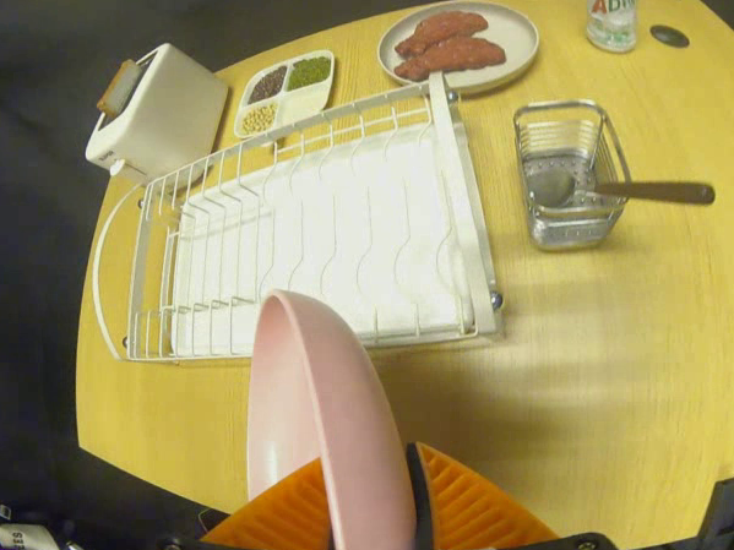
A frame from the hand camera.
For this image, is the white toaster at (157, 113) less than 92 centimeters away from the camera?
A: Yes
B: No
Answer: A
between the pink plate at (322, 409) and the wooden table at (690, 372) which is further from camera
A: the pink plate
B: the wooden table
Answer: B
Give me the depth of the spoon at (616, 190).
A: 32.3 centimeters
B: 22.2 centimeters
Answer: B
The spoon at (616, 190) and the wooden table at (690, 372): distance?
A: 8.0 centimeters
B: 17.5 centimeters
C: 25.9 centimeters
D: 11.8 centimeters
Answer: B
